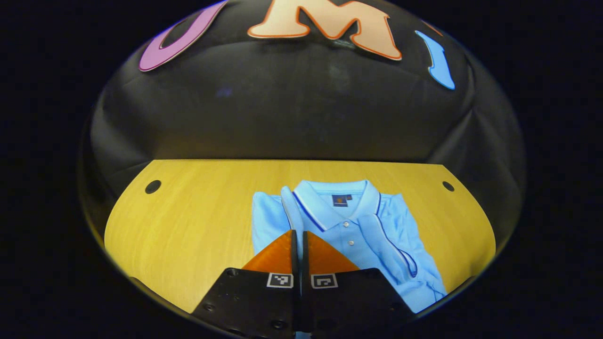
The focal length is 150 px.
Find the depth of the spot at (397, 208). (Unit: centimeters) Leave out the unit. 23.0
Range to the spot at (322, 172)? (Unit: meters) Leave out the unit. 0.320
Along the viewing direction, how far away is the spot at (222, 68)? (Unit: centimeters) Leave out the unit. 19.4
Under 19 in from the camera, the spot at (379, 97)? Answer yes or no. Yes.
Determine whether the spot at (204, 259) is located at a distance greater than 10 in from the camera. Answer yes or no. No.
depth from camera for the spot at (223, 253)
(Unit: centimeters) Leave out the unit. 14.7
